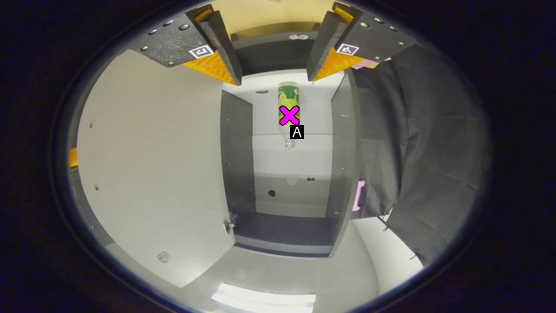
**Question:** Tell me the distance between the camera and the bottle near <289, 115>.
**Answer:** Approx. 36.8 cm

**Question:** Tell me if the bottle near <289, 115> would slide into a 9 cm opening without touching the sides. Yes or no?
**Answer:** Yes

